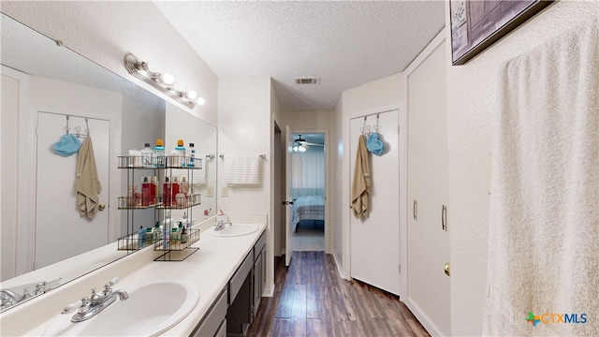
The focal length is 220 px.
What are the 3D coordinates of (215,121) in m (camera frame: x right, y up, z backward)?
(-0.91, 0.52, -2.45)

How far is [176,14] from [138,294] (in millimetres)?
1708

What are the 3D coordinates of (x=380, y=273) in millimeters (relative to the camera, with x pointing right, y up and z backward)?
(929, -1209, -2582)

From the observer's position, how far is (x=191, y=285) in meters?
1.04

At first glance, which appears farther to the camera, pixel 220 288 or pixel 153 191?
pixel 153 191

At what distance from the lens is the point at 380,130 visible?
8.54 ft

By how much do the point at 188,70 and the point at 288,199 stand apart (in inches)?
75.0

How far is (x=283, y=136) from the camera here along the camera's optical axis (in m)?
3.67

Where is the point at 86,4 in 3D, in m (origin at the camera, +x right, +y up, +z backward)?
(-0.97, 0.75, -1.02)

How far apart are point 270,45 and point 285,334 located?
2.42 meters

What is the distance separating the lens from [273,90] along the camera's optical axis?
271 centimetres

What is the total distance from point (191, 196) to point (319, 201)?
12.9 feet

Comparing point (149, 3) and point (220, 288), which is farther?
point (149, 3)

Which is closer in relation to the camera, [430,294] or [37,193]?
[37,193]

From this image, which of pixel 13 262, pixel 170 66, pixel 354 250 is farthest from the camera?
pixel 354 250

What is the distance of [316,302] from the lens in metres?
2.32

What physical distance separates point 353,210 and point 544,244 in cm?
236

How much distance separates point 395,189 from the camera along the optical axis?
2.46m

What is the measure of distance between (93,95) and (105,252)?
75 cm

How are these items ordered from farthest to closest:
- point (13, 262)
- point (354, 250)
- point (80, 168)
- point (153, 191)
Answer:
point (354, 250) > point (153, 191) > point (80, 168) > point (13, 262)

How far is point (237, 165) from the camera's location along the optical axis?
2367 mm

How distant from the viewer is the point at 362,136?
2.70m

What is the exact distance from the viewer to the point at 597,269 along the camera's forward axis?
15.2 inches
